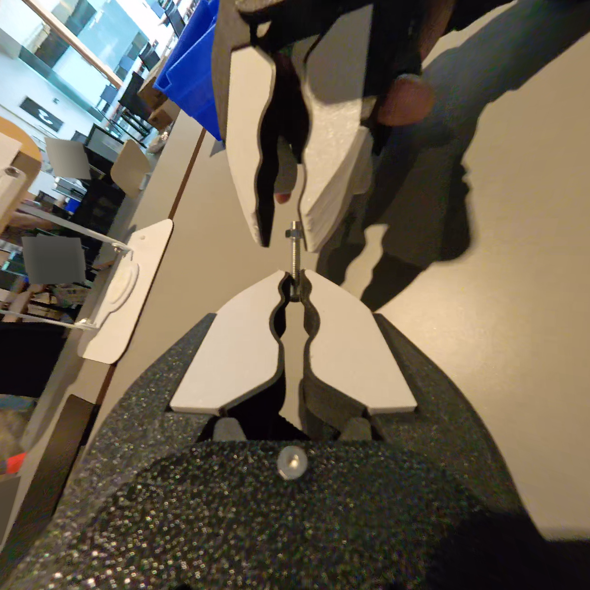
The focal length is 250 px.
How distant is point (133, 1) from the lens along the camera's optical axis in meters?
4.902

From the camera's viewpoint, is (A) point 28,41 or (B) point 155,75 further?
(A) point 28,41

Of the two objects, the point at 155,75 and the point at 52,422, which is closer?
the point at 52,422

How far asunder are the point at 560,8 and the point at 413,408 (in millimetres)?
289

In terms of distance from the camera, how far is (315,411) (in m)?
0.075

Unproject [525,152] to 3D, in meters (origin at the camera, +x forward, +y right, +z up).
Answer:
(0.147, 0.137, 0.084)

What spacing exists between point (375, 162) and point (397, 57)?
4.90 inches

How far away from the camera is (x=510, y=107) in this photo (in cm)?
16.2

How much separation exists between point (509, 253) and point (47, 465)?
0.529 metres

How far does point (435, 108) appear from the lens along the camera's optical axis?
196mm

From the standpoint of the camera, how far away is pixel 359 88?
0.095m

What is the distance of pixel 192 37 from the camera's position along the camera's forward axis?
37.2 cm

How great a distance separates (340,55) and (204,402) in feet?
0.437

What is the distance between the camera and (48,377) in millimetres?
1931

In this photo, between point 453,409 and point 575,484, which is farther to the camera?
point 575,484

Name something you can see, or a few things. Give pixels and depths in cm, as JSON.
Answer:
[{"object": "nut", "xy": [294, 232], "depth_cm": 13.5}]

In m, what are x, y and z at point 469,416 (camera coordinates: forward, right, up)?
(0.063, 0.044, -0.031)

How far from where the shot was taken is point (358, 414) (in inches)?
2.52
